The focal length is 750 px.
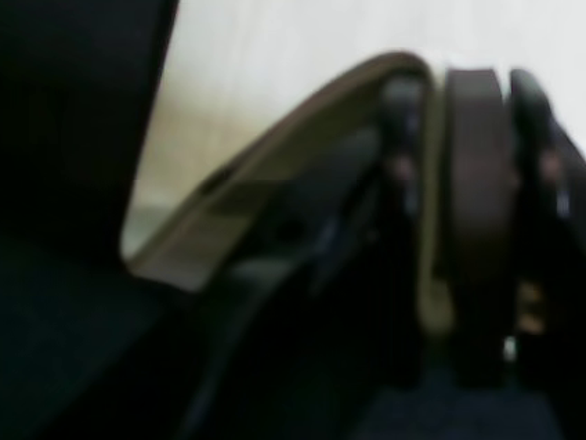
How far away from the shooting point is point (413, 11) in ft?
0.761

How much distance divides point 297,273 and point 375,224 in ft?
0.048

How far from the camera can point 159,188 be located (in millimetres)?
215

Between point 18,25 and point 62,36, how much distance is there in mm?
11

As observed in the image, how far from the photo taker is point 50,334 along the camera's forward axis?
207 millimetres

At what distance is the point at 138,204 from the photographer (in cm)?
21.4

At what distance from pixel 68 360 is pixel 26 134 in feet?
0.193

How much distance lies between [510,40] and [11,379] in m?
0.171

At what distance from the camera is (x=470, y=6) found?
0.772 feet

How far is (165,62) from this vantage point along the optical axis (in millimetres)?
220

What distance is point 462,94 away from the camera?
0.107 meters

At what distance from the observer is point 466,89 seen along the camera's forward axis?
0.354ft

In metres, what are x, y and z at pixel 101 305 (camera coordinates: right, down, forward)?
(-0.046, 0.021, 0.209)

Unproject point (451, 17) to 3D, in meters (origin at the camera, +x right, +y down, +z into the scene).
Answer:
(0.051, -0.065, 0.234)

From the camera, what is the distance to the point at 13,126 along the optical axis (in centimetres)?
21.3

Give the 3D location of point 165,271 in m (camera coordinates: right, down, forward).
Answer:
(-0.031, 0.013, 0.205)
